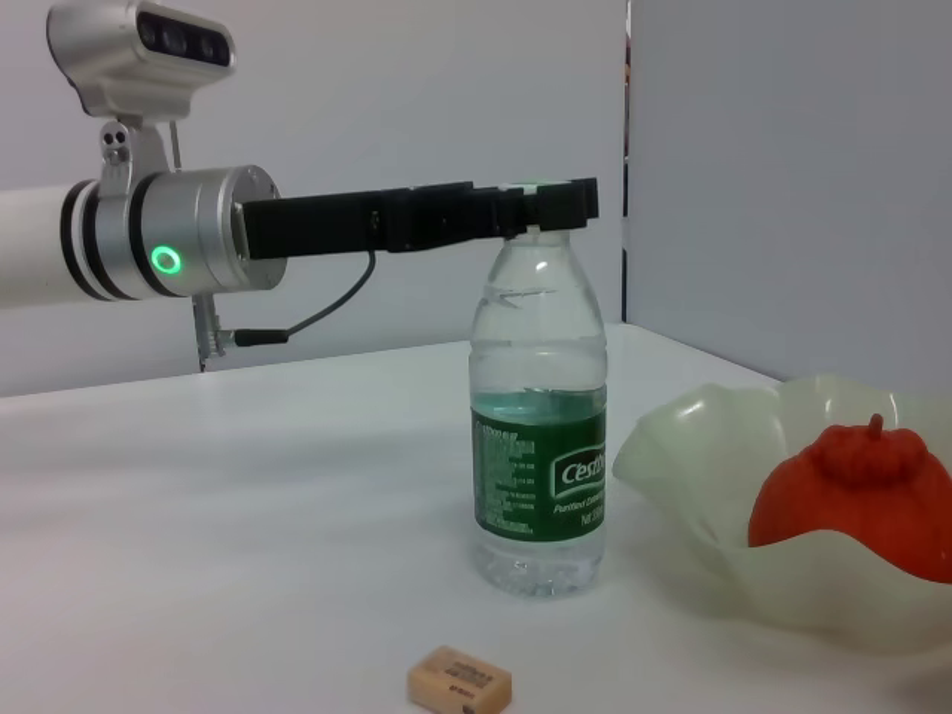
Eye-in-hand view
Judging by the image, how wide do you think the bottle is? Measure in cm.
5.7

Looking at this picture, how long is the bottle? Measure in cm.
15.8

